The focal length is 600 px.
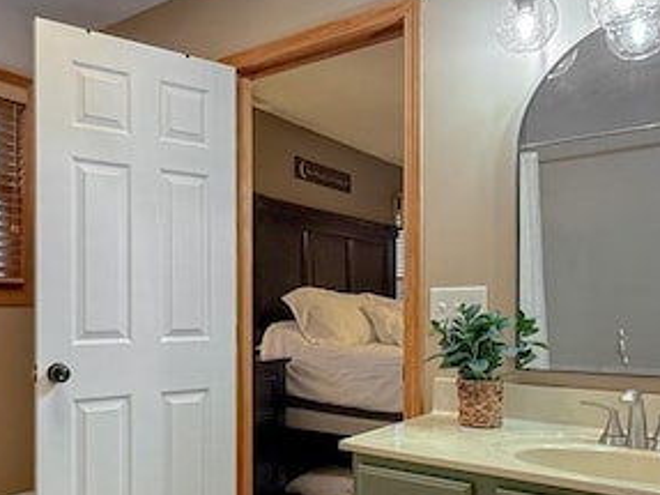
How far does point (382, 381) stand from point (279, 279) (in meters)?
1.22

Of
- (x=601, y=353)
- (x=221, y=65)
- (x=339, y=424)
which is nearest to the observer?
(x=601, y=353)

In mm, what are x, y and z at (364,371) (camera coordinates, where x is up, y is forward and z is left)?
(-736, 3463, -191)

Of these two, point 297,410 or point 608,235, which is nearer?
point 608,235

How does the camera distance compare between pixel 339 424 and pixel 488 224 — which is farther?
pixel 339 424

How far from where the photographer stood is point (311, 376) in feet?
11.8

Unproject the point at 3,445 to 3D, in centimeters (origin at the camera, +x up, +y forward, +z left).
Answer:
(-86, 245, 141)

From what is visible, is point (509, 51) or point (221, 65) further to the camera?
point (221, 65)

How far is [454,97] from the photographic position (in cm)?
192

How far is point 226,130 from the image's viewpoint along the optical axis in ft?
7.95

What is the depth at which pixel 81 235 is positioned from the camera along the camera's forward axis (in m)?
2.03

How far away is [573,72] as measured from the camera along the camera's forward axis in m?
1.73

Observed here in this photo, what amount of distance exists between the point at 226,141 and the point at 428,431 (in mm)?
1414

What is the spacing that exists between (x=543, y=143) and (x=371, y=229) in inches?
143

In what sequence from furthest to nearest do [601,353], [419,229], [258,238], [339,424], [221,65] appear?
1. [258,238]
2. [339,424]
3. [221,65]
4. [419,229]
5. [601,353]

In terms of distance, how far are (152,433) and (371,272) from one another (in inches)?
134

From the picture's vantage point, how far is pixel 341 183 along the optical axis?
5.10m

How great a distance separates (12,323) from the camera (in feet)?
8.35

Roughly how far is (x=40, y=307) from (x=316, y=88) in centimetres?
234

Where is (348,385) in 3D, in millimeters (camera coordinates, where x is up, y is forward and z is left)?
(-826, 3493, -99)

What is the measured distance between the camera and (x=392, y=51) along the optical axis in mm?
3323

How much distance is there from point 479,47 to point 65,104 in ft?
4.36

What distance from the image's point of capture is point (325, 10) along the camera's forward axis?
88.4 inches
